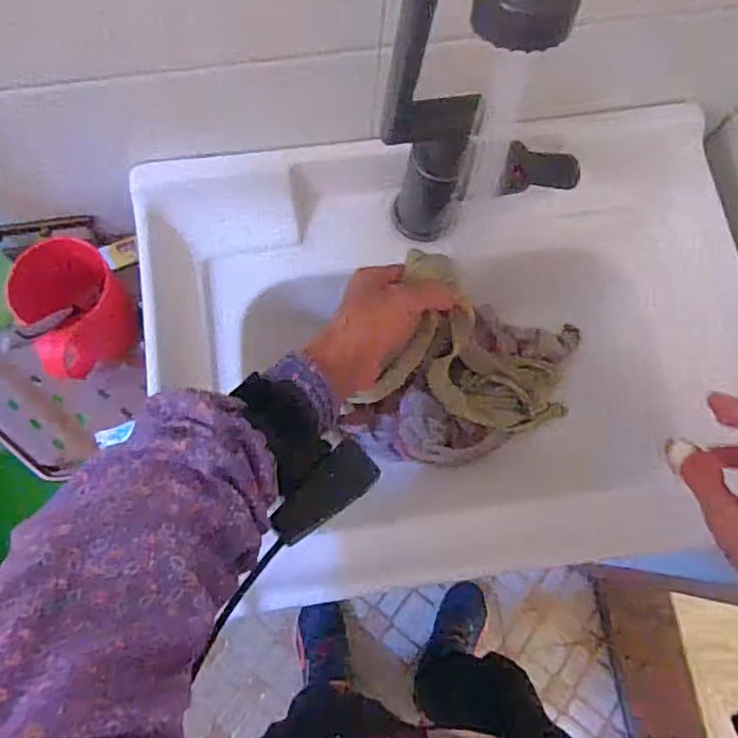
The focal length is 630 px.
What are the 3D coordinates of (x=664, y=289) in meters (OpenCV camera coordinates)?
(0.263, -0.073, 0.574)

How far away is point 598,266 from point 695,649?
881 millimetres

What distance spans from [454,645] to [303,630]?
26.2 centimetres

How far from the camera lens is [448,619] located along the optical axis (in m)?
1.14

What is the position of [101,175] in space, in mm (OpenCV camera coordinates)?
(-269, -194, 605)

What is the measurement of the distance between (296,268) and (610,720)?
3.378 feet

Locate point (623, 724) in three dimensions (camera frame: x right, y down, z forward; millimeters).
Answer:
(435, 605, 1159)

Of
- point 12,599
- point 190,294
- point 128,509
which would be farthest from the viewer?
point 190,294

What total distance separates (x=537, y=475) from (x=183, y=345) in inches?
13.74

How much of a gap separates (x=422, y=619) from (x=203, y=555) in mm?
927

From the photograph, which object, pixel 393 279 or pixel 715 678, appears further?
pixel 715 678

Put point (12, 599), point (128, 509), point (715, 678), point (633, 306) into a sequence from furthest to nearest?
point (715, 678)
point (633, 306)
point (128, 509)
point (12, 599)

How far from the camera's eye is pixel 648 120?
1.872 ft

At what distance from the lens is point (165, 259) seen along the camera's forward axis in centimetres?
51.6

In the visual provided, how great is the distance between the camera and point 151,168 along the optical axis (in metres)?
0.51

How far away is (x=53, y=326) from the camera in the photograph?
1.545 ft

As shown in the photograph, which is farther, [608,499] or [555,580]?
[555,580]

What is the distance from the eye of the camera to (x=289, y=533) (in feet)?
1.23

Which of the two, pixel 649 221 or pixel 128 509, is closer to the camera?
pixel 128 509

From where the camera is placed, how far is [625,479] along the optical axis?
592 millimetres

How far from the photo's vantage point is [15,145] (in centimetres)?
52.9

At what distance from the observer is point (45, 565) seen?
0.26 m

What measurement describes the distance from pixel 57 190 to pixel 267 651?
869mm
